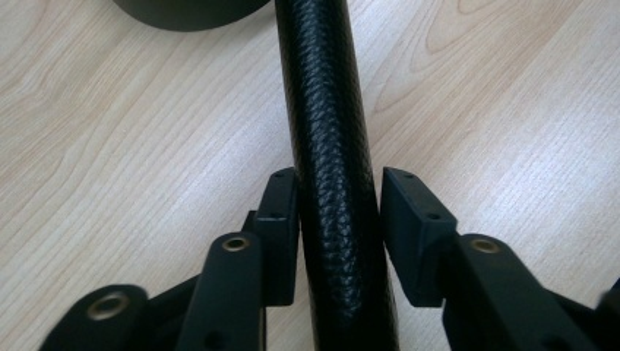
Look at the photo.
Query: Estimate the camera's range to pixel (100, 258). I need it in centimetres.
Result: About 17.8cm.
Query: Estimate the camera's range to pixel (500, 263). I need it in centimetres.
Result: It's about 6.5cm away.
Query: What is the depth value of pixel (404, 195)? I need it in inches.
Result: Pixel (404, 195) sits about 3.4in away.
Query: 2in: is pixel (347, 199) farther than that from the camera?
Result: Yes.
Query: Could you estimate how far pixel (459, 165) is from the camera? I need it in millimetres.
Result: Approximately 166mm.
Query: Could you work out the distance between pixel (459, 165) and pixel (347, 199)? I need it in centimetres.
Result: My estimate is 10.2cm.
